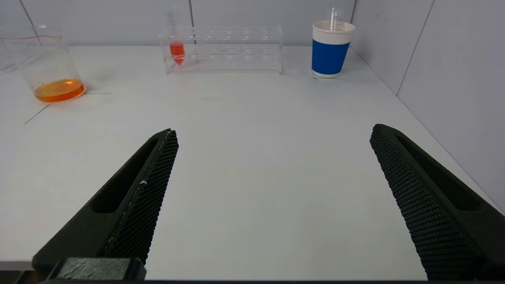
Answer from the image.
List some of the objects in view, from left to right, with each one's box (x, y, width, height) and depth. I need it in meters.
1. clear plastic beaker: [0, 25, 86, 77], 0.381 m
2. clear test tube rack: [159, 26, 123, 48], 0.545 m
3. clear plastic tube: [165, 2, 20, 63], 0.502 m
4. blue paper cup: [311, 21, 44, 57], 0.459 m
5. clear plastic tube: [329, 7, 14, 24], 0.498 m

